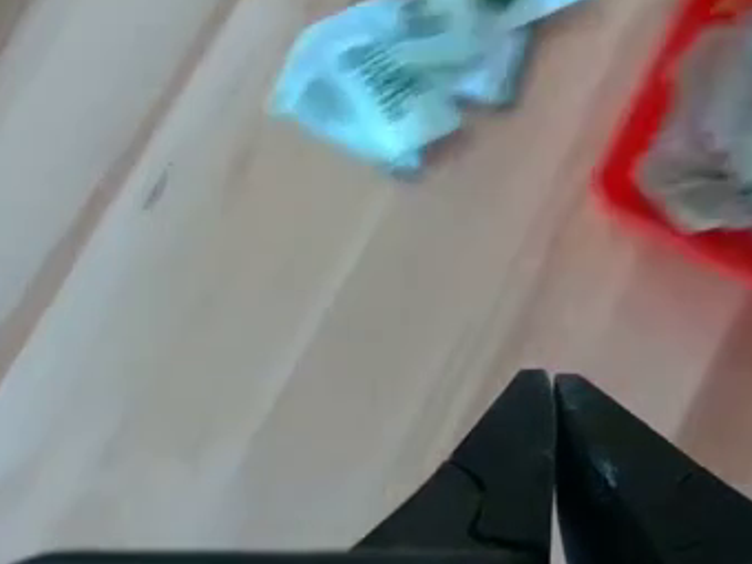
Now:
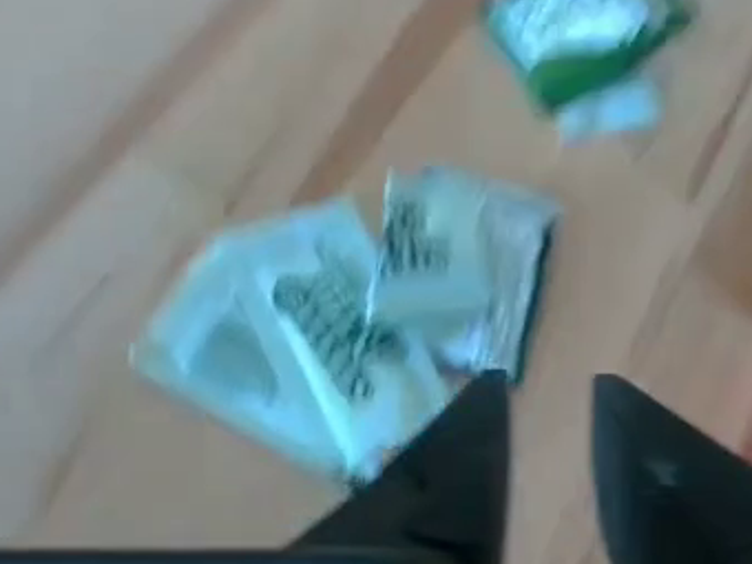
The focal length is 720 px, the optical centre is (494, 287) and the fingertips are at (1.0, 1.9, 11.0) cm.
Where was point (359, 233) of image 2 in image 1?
[392, 14]
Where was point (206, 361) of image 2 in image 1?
[309, 102]
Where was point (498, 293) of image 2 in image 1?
[490, 45]
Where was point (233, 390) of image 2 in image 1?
[325, 118]
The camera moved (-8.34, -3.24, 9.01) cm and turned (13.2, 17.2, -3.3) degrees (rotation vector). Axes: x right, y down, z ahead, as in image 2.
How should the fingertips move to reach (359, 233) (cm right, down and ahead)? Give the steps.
Same point in image 1: (392, 14)
Lens distortion: small
Without the rotation = (392, 14) rotated by (-13.2, -17.2, 3.3) degrees = (180, 165)
Parallax in x = 180 - 359 = -179 px
Pixels from centre = 180 - 494 = -314 px
Depth = (focal length * move right - pixels from centre * move ahead) / parallax = (720 * (-8.34) - (-314) * 9.01) / (-179) = (-6004.8 - (-2829.14)) / (-179) = -3175.66 / (-179) = 17.7 cm
Right of the camera = (x - centre x) * depth / focal length = (359 - 494) * 17.7 / 720 = -3.3 cm
Down from the camera = (y - centre y) * depth / focal length = (233 - 287) * 17.7 / 720 = -1.3 cm
Offset = (right, down, depth) - fingertips = (-3.3, -1.3, 17.7) - (1.0, 1.9, 11.0) = (-4.3, -3.2, 6.7) cm
Between the fingers? no
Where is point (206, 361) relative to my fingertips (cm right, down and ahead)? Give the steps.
Same point in image 1: (309, 102)
Lens distortion: small
Without the rotation = (309, 102) rotated by (-13.2, -17.2, 3.3) degrees = (70, 242)
Parallax in x = 70 - 206 = -136 px
Pixels from centre = 70 - 494 = -424 px
Depth = (focal length * move right - pixels from centre * move ahead) / parallax = (720 * (-8.34) - (-424) * 9.01) / (-136) = (-6004.8 - (-3820.24)) / (-136) = -2184.56 / (-136) = 16.1 cm
Right of the camera = (x - centre x) * depth / focal length = (206 - 494) * 16.1 / 720 = -6.4 cm
Down from the camera = (y - centre y) * depth / focal length = (361 - 287) * 16.1 / 720 = 1.7 cm
Offset = (right, down, depth) - fingertips = (-6.4, 1.7, 16.1) - (1.0, 1.9, 11.0) = (-7.4, -0.2, 5.1) cm
Between the fingers? no
